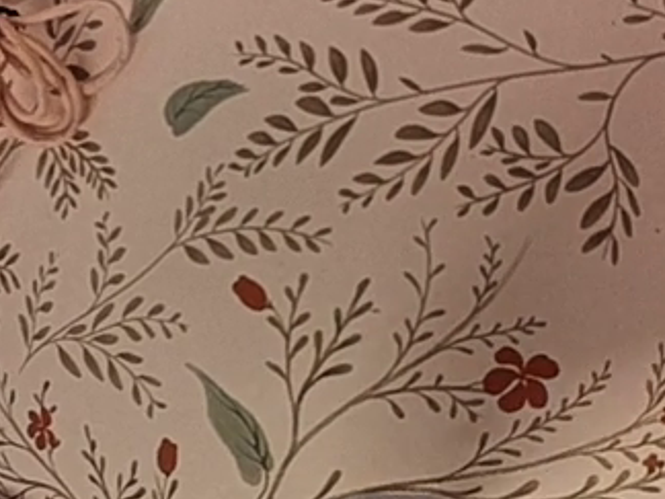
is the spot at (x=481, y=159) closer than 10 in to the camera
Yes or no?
Yes
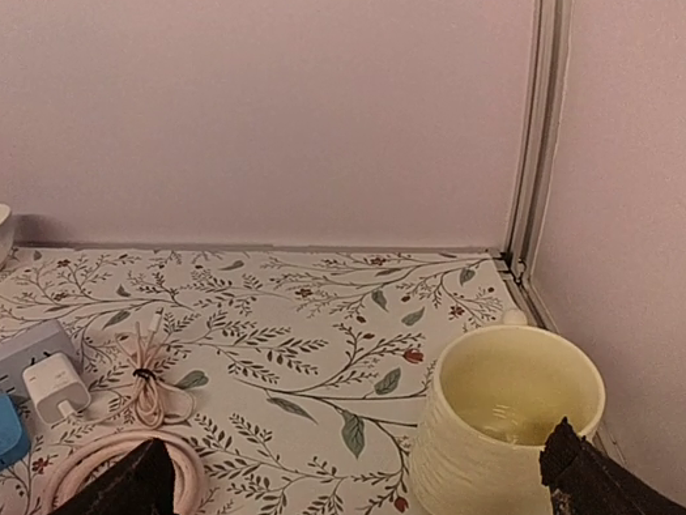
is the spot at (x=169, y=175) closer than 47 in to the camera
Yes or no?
Yes
